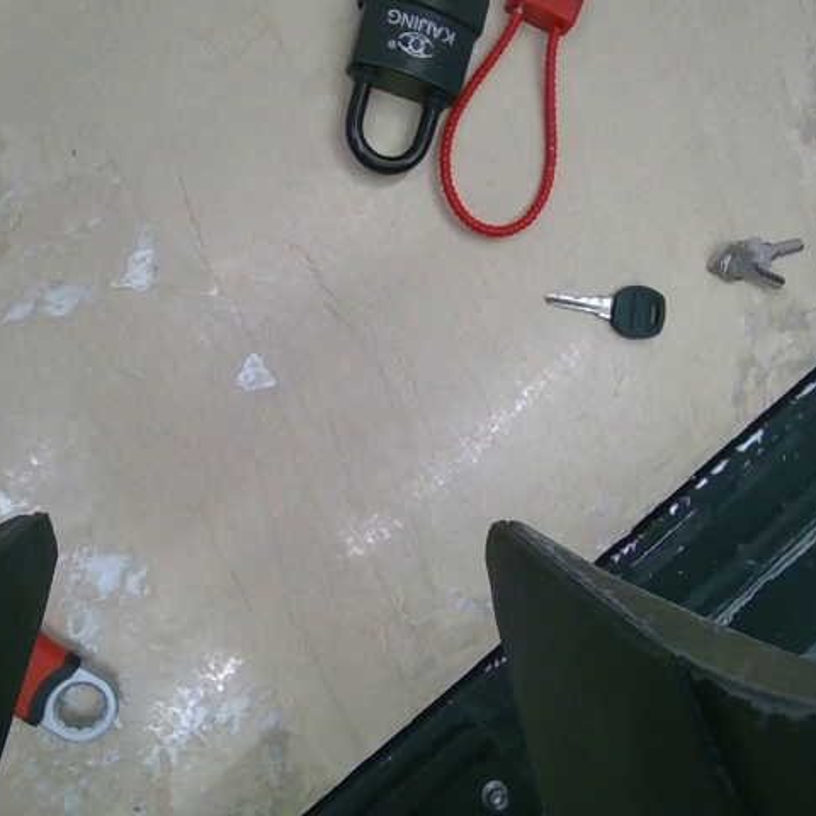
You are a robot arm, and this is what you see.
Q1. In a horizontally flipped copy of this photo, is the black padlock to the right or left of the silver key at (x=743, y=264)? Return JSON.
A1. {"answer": "right"}

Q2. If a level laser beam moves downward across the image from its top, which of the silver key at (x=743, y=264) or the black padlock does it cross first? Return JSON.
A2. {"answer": "the black padlock"}

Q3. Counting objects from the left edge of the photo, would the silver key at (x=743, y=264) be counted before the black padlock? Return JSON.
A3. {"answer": "no"}

